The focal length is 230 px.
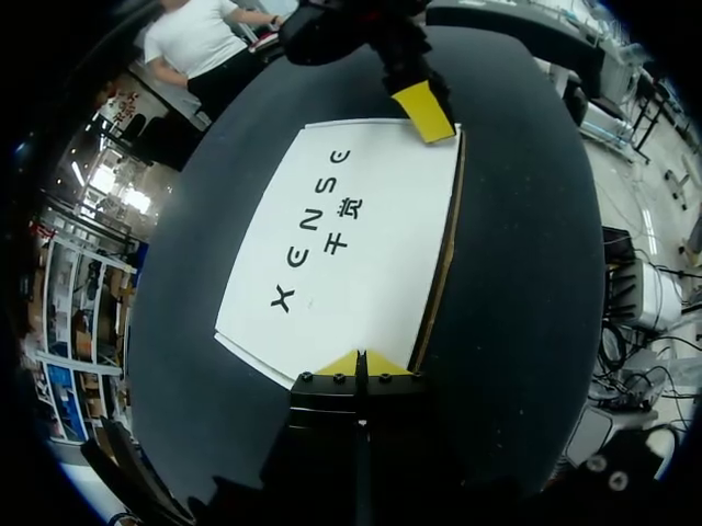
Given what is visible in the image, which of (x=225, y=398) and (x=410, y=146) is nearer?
(x=410, y=146)

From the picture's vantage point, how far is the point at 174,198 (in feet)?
1.16

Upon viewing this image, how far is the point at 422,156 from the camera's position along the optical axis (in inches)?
5.75

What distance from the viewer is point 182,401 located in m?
0.21

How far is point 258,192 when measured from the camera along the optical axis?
243 millimetres

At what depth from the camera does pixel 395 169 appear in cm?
15.0

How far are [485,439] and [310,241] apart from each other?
187 millimetres

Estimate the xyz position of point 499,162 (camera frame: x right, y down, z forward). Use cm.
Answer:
(12.1, -9.4, 15.9)

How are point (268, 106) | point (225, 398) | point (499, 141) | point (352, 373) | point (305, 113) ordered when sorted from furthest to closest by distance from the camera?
point (268, 106) > point (305, 113) > point (225, 398) > point (499, 141) > point (352, 373)

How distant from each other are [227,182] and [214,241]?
96mm

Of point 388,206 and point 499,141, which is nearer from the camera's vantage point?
point 388,206

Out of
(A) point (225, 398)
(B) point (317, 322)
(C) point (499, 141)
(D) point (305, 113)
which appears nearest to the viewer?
(B) point (317, 322)

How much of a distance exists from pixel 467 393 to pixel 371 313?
86mm

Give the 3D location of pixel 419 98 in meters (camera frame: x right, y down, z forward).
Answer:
(0.035, -0.104, 0.107)

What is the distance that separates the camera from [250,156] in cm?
27.8

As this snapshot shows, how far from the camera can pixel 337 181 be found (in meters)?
0.16

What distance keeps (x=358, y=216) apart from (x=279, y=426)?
7.32 inches

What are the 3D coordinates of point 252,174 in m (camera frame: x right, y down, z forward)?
(-0.141, -0.125, 0.259)

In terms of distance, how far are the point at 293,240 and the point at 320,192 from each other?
42mm

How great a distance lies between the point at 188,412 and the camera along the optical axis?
200mm

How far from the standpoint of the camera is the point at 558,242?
0.13m

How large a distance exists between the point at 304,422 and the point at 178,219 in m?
0.43

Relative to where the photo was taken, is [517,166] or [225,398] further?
[225,398]
